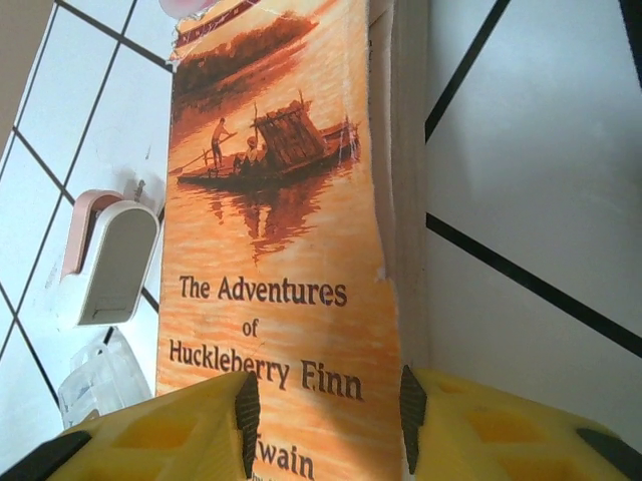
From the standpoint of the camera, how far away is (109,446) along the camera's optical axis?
60mm

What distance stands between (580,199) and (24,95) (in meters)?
0.37

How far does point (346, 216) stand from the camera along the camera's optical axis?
0.367ft

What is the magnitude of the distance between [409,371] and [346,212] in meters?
0.05

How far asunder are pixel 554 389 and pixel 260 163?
0.350 feet

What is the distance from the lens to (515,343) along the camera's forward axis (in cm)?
10.6

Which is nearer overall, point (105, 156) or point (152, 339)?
point (152, 339)

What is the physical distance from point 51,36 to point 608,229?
1.153ft

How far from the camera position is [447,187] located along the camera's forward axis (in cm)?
11.9

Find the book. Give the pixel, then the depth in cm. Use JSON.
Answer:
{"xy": [281, 229], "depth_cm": 12.4}

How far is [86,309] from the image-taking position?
0.583 ft

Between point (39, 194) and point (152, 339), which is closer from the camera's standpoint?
point (152, 339)

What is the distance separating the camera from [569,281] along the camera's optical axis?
0.10 meters

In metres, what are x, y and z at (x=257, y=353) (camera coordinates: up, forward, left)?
(-0.034, 0.125, 0.020)

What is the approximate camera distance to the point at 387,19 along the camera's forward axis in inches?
4.50

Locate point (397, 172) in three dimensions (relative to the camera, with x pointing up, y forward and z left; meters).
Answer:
(0.020, 0.113, -0.022)

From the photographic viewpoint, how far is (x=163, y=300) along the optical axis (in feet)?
0.51

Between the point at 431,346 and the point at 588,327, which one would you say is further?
the point at 431,346
